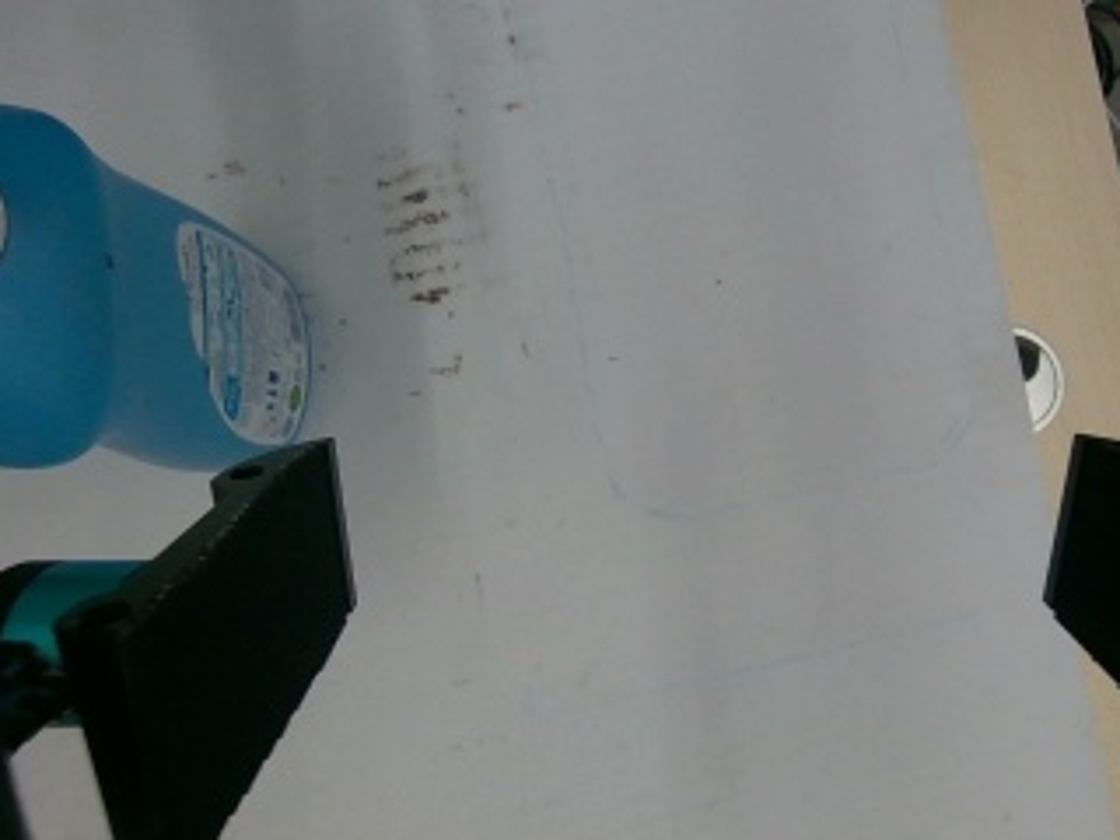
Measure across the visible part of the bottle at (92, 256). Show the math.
True size ≈ 6.8 cm
Opposite edges: (92, 155), (92, 442)
Apparent size = 442 - 155 = 287 px
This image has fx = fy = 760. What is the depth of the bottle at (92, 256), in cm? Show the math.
Distance = focal length × true size / apparent size = 760 × 6.8 / 287 = 18.0 cm
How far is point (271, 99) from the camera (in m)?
0.338
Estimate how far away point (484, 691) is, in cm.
32.7
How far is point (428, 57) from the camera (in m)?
0.346
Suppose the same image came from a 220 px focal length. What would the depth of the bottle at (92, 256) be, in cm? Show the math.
Distance = focal length × true size / apparent size = 220 × 6.8 / 287 = 5.2 cm
